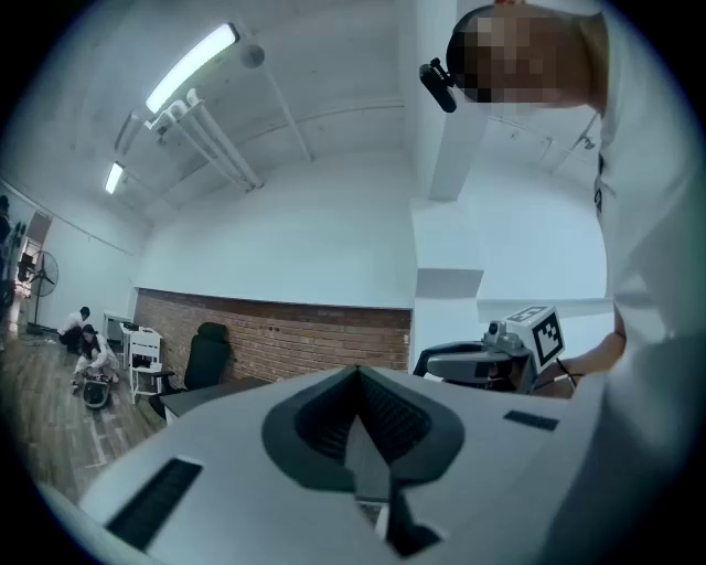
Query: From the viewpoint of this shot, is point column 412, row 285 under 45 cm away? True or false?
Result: false
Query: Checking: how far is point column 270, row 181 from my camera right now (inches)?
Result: 65.7 in
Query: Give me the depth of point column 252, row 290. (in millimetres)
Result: 1293 mm
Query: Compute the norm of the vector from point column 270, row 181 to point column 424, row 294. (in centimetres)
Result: 201.6 cm
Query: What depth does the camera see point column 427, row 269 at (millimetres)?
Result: 866 mm
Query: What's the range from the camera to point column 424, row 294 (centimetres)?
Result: 96.7 cm
